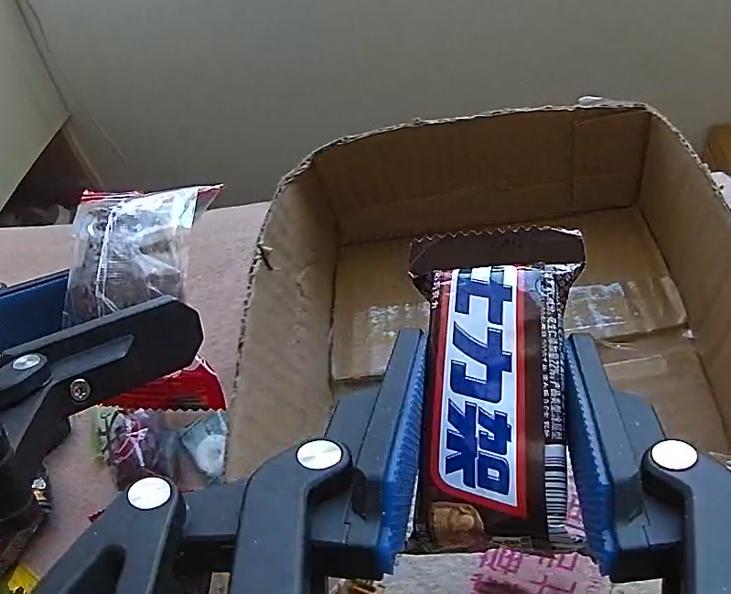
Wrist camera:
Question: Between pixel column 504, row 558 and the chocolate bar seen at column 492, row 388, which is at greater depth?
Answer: pixel column 504, row 558

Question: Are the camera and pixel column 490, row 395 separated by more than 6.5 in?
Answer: No.

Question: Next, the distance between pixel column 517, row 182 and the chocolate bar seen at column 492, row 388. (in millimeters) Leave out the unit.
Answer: 174

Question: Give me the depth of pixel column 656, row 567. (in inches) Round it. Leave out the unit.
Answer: 3

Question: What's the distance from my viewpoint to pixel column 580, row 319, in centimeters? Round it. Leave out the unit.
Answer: 23

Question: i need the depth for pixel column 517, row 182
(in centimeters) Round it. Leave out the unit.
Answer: 25

